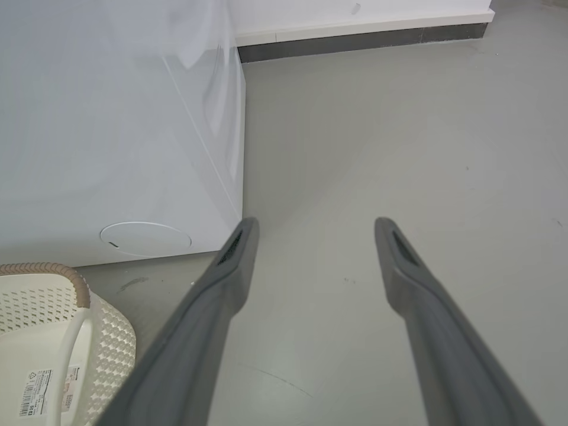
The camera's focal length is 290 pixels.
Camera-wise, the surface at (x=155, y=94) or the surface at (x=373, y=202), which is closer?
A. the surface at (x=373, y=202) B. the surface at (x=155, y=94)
B
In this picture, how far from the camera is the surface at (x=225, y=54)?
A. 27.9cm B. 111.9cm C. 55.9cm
C
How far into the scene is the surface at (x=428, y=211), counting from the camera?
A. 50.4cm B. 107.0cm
A
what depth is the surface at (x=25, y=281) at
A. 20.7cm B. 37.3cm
B
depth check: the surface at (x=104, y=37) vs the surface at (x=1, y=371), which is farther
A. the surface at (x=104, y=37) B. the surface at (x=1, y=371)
B
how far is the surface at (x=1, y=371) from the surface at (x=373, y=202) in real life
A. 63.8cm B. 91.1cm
A
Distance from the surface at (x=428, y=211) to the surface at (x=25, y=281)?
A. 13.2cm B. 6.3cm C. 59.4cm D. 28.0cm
C
